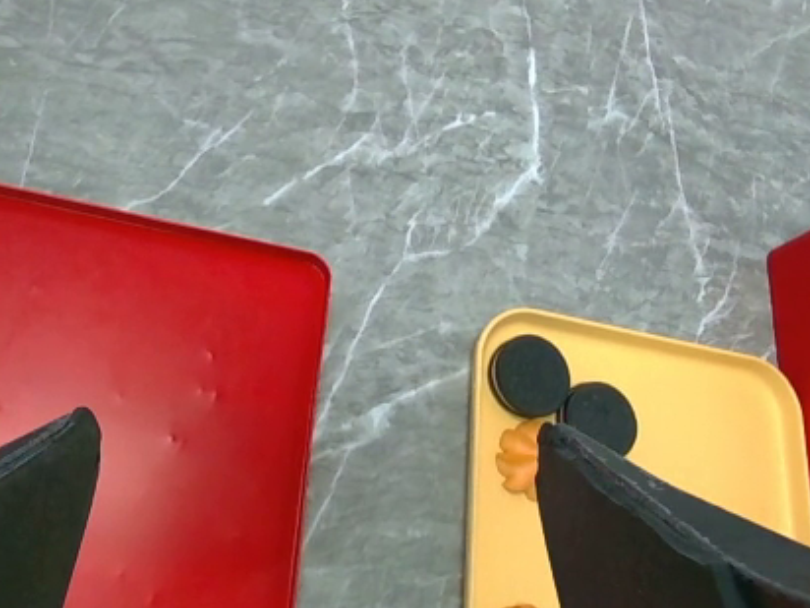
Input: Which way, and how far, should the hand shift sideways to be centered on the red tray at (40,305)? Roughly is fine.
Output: 14cm left
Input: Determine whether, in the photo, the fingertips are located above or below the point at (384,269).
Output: Below
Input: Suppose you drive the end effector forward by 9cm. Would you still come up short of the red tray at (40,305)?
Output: Yep
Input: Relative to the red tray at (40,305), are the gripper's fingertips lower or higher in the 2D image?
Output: Lower
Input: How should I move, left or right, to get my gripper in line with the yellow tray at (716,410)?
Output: Right
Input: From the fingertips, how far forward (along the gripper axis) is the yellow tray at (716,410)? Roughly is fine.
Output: 19cm
